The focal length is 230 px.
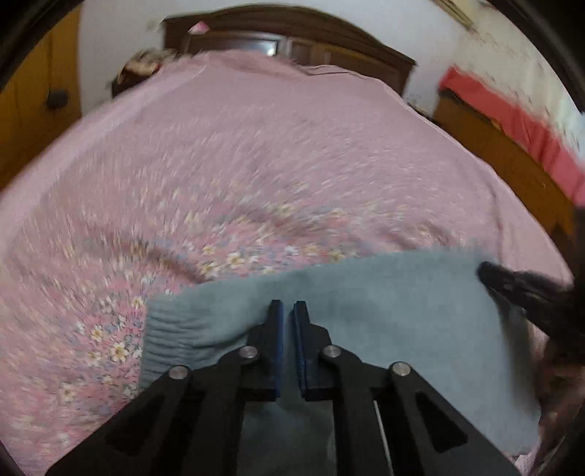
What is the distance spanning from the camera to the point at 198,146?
26.2 centimetres

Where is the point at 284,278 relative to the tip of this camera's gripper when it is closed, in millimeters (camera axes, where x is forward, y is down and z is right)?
(15, -16, 2)

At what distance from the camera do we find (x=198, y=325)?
0.12 metres

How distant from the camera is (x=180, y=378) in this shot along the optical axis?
2.41 inches

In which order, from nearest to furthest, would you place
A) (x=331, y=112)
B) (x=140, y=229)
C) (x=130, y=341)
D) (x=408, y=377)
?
(x=408, y=377), (x=130, y=341), (x=140, y=229), (x=331, y=112)

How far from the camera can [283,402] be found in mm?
100

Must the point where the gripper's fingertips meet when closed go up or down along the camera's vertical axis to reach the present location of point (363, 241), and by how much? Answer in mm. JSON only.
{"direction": "up", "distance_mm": 42}

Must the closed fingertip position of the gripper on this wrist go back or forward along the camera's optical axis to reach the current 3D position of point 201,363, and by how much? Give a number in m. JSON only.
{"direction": "back", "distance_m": 0.029}

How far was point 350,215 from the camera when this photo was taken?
0.21m

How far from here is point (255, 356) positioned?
74 mm

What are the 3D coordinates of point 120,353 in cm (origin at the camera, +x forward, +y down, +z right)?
(10.2, 6.5, -10.0)

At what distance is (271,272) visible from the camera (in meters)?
0.15

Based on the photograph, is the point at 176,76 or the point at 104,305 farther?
the point at 176,76

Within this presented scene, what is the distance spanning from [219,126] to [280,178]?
17.9 centimetres

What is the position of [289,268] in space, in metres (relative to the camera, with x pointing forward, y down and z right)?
(0.156, 0.013, 0.005)

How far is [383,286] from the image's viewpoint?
15.3 centimetres

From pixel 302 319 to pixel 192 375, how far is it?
5.7 centimetres

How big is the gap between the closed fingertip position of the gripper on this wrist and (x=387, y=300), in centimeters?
7.8

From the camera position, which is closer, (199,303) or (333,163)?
(199,303)

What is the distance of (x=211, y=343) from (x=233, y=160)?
20.3 centimetres

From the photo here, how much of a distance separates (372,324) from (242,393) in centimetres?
10.4

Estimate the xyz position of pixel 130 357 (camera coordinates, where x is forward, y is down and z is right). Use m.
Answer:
(0.103, 0.065, -0.092)

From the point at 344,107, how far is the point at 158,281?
643mm

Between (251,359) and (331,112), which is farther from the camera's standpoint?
(331,112)

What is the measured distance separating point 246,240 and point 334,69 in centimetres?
175.7

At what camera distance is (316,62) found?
1.33 meters

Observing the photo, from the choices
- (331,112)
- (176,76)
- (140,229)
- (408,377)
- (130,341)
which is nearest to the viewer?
(408,377)
